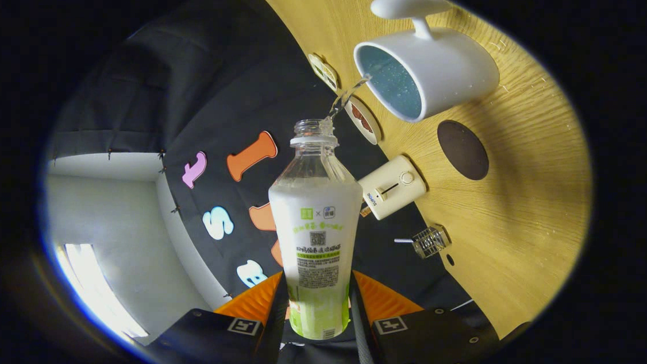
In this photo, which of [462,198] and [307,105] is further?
[307,105]

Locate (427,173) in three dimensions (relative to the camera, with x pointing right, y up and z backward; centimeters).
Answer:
(19.0, 2.2, -30.9)

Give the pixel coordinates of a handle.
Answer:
(411, 6)

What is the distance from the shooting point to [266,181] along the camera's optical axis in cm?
81.0

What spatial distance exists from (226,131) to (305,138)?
967mm

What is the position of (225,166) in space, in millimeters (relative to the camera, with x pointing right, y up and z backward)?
(-505, 98, -881)

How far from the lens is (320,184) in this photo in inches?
3.71

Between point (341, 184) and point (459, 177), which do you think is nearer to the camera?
point (341, 184)

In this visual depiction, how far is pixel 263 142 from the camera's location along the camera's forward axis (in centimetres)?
81.2

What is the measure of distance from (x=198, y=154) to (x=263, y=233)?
2.249 ft

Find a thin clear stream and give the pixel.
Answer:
[346, 96]

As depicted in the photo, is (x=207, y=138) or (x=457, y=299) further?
(x=207, y=138)

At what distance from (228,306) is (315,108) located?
0.808 meters

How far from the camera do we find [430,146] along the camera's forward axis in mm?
236

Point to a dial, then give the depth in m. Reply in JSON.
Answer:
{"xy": [406, 178], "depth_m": 0.351}

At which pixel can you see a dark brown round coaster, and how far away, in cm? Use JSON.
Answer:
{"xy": [462, 150], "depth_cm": 15.9}

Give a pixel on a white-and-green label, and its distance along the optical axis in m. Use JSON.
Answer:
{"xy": [317, 233], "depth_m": 0.094}

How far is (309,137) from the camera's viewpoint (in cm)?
10.7

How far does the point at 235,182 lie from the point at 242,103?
484mm

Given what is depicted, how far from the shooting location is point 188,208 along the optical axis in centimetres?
101.5

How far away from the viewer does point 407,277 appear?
2.191 feet

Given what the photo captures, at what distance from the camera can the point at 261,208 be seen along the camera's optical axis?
2.673ft
